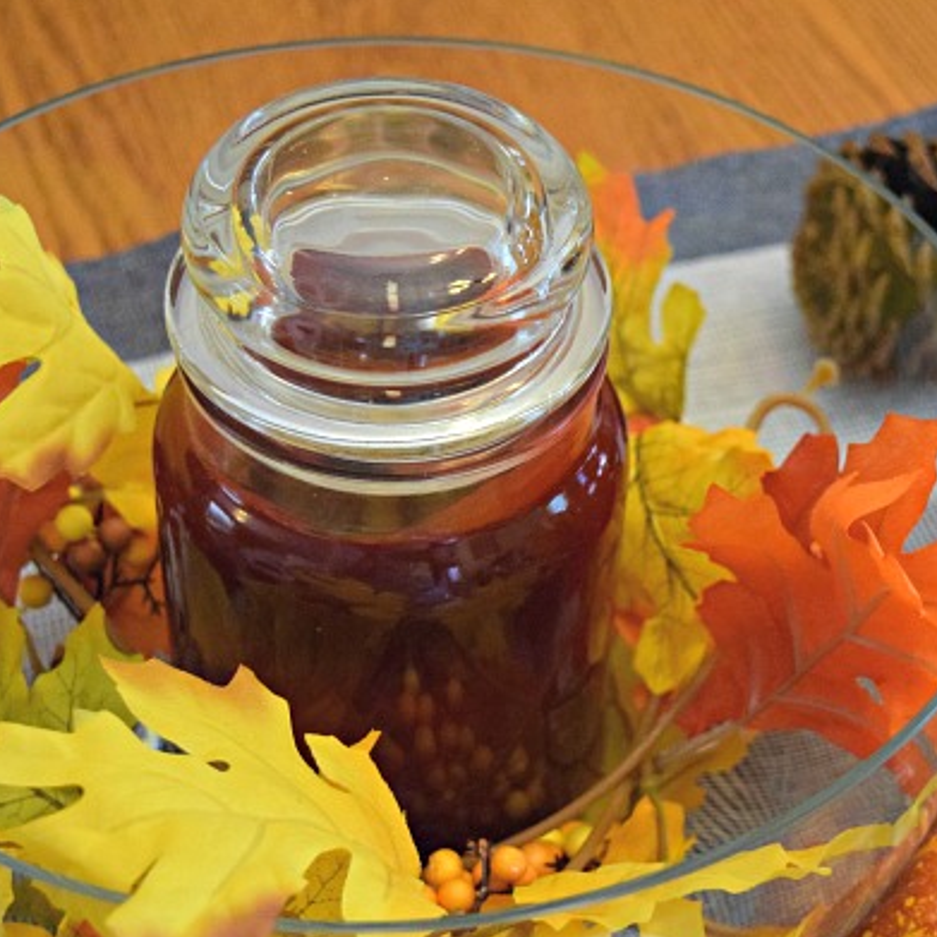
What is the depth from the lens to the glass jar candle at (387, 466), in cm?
45.8
